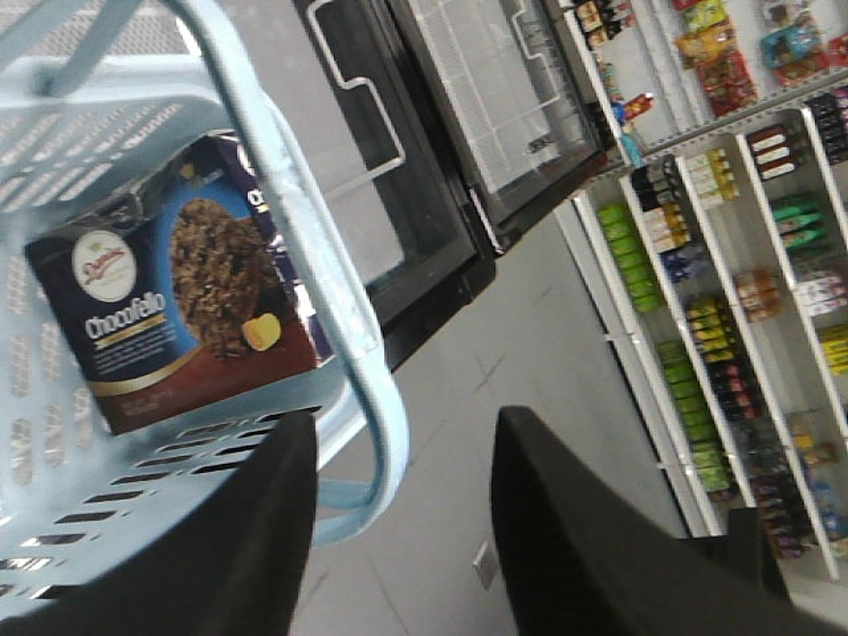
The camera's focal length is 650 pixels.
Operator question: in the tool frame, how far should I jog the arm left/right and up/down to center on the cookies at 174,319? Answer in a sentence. In the gripper's own frame, pointing the fingers straight at the cookies at 174,319 calls for a shift of 0.118 m to the left and 0.068 m down.
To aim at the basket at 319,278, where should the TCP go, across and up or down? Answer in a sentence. Go 0.023 m to the left and 0.010 m up.
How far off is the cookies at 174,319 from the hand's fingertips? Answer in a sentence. It measures 0.250 m.
